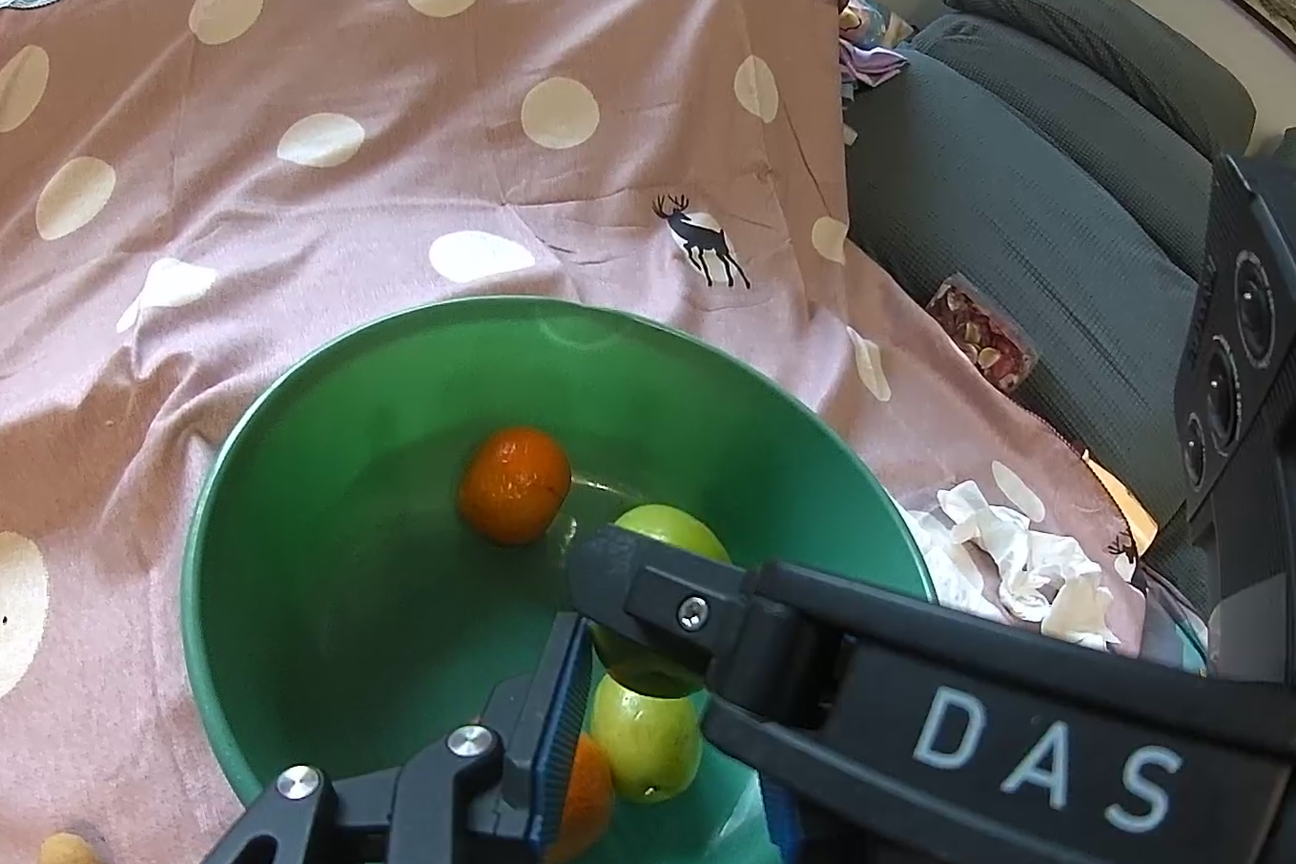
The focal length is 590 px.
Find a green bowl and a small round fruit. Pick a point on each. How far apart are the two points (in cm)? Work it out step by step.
Green bowl: at (351, 621), depth ≈ 16.5 cm
Small round fruit: at (516, 483), depth ≈ 19.7 cm
Gap across the image ≈ 6.7 cm
Depth gap = 19.7 − 16.5 = 3.2 cm
Straight-line distance = √(gap across the image² + depth gap²) = √(6.7² + 3.2²) = 7.4 cm
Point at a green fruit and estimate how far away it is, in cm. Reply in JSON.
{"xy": [653, 742], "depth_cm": 15.4}
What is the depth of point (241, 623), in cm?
10.8
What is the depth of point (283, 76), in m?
0.292
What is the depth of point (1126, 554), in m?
0.458
